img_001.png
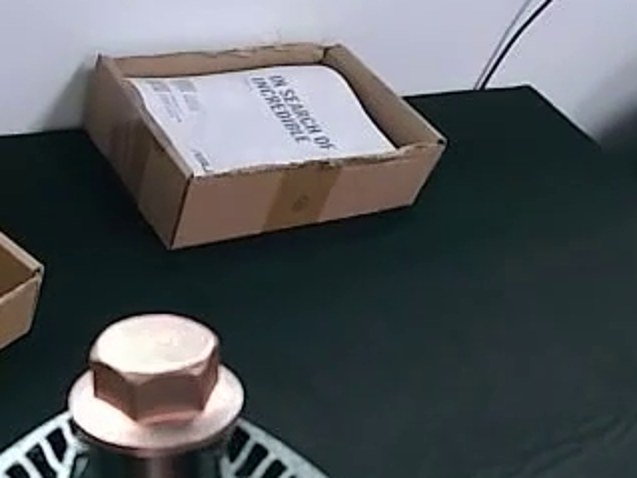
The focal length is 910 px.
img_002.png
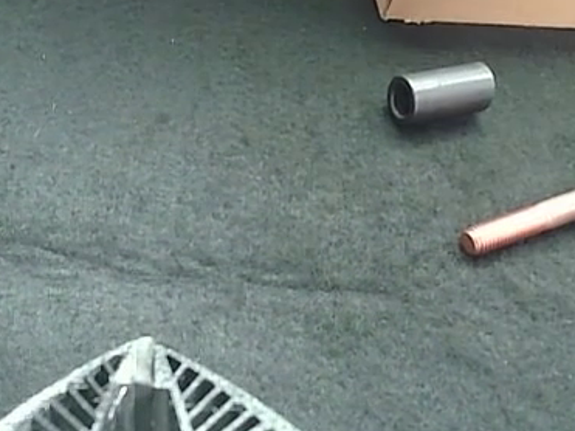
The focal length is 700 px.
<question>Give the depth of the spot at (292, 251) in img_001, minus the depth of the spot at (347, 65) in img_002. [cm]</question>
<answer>22.7</answer>
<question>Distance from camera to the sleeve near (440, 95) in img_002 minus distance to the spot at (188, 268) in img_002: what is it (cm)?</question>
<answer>4.5</answer>
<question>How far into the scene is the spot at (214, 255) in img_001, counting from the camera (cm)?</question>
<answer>46.6</answer>
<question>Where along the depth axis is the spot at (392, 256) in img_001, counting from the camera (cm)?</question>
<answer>52.0</answer>
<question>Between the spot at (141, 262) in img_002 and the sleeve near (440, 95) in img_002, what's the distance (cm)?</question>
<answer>11.7</answer>
